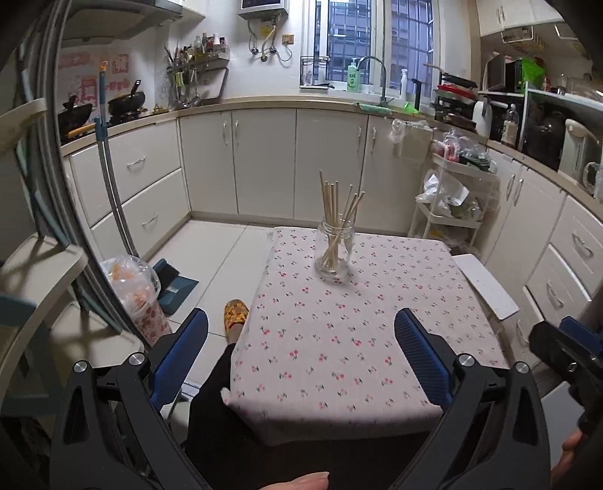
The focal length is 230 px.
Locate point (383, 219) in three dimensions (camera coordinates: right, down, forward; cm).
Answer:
(50.7, -16.3, 135.6)

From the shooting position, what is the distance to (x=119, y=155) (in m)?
0.794

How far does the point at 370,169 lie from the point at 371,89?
32.19 inches

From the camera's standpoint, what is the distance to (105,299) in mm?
365

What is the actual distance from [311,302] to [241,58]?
1851 mm

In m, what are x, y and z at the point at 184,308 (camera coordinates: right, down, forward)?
(-0.531, 0.289, 0.945)

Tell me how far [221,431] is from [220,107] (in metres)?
1.417

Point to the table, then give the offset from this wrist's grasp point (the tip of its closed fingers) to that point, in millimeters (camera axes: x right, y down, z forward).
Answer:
[339, 362], offset (65, 156, 214)

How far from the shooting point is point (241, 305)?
92.0 cm

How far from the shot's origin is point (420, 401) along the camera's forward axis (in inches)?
10.61

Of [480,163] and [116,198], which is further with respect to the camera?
[480,163]

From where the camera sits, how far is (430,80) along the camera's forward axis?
51.42 inches

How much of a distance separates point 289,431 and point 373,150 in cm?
123.7

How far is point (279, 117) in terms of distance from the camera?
3.664 ft

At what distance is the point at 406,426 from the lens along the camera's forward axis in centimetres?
25.9

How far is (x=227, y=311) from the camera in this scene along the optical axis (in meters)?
0.898

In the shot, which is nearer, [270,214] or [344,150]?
[344,150]

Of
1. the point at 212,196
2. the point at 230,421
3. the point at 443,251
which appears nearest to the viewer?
the point at 230,421
